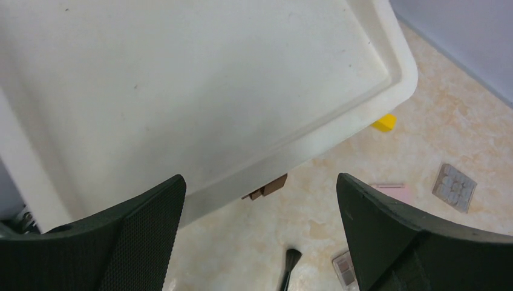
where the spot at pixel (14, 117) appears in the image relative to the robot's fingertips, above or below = above
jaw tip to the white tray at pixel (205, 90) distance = 75 millimeters
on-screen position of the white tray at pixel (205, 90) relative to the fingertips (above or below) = above
